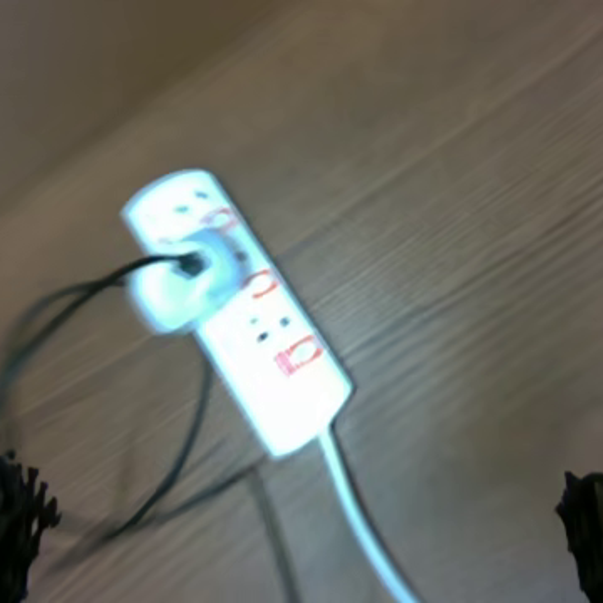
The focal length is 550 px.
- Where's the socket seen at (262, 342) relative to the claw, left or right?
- Going by the photo, left.
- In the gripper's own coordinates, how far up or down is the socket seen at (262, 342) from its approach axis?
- Go 105mm down.
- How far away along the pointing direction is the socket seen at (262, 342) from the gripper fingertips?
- That'd be 245mm.
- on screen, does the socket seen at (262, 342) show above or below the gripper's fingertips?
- The socket seen at (262, 342) appears above the gripper's fingertips in the image.
